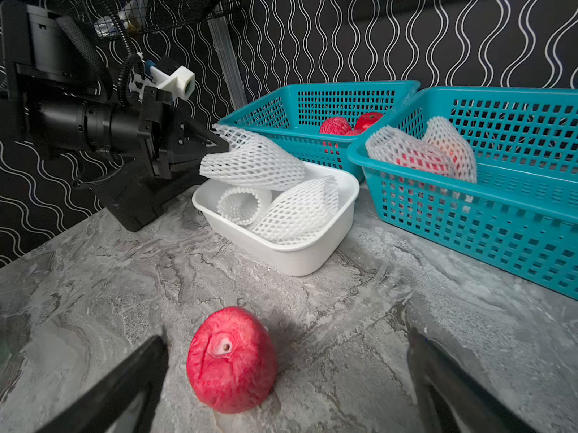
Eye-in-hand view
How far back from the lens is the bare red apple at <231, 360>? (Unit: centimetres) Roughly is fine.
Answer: Roughly 19 cm from the viewpoint.
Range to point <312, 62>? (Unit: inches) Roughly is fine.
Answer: Point <312, 62> sits about 24 in away.
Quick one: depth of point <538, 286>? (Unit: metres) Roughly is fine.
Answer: Somewhere near 0.25 m.
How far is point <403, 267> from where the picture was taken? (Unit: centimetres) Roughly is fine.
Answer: Maybe 29 cm.
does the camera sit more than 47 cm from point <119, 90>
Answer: no
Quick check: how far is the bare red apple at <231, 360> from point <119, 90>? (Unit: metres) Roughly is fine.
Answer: I'd say 0.28 m.
